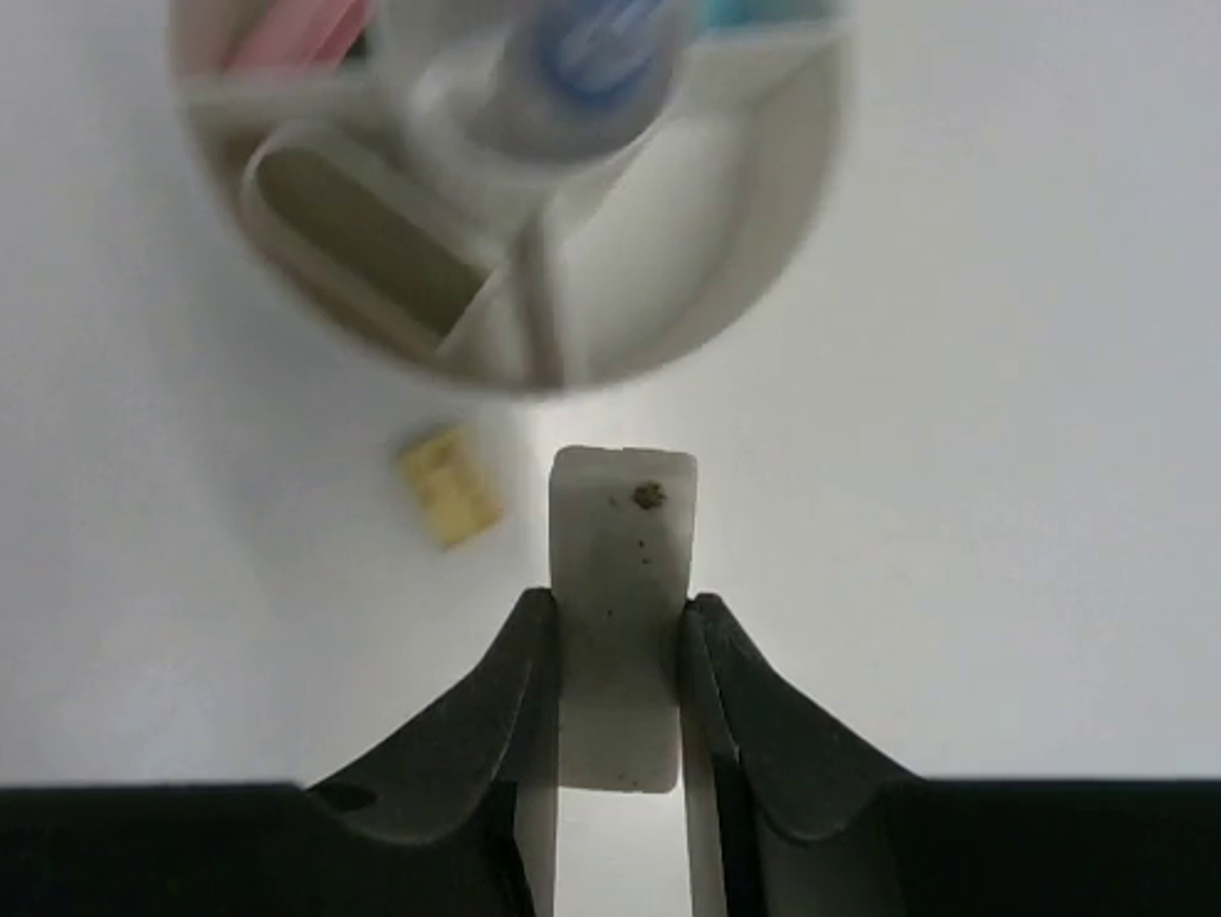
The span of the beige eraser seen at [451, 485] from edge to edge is 0.023 meters.
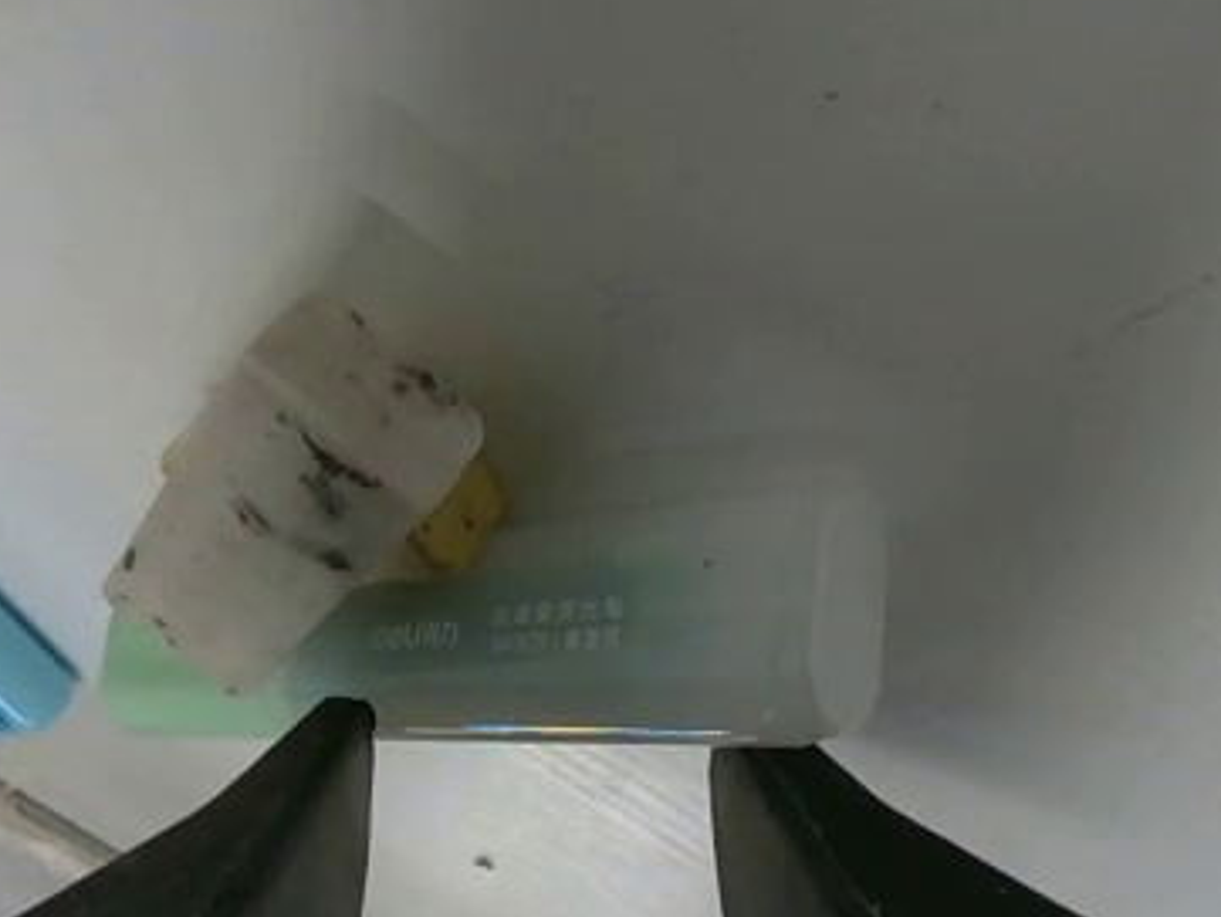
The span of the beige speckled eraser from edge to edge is 0.022 meters.
